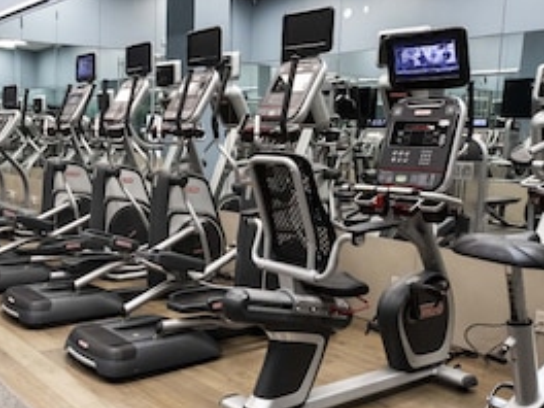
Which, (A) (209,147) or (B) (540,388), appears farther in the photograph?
(A) (209,147)

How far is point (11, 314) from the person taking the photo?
4022mm

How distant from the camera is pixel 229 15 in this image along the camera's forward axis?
5997 millimetres

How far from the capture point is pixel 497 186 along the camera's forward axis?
5.67 metres

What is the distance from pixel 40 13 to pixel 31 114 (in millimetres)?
1657

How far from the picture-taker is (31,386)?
9.90 ft

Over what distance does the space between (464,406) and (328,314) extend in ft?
3.06

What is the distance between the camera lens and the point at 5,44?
860cm

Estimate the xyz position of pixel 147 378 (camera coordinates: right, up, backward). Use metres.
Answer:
(-0.64, -0.89, -3.27)

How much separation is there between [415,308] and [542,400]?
115 cm

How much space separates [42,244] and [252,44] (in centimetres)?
261

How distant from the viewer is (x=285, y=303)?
267cm

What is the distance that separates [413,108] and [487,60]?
4.08 ft

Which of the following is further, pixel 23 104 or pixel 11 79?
pixel 11 79

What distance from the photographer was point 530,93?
14.8ft

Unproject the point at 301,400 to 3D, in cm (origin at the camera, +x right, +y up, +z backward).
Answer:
(11, -85, -288)

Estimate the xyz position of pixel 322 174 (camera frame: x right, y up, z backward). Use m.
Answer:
(0.23, 0.15, -3.52)

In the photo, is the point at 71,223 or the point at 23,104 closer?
the point at 71,223

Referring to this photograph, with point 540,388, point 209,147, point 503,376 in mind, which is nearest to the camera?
point 540,388

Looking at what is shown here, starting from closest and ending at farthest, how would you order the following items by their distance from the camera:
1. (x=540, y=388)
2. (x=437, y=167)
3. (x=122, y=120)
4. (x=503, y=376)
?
(x=540, y=388) → (x=437, y=167) → (x=503, y=376) → (x=122, y=120)

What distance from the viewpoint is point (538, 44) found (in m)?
4.29

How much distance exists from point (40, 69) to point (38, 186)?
1544mm

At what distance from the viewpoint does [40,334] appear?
149 inches
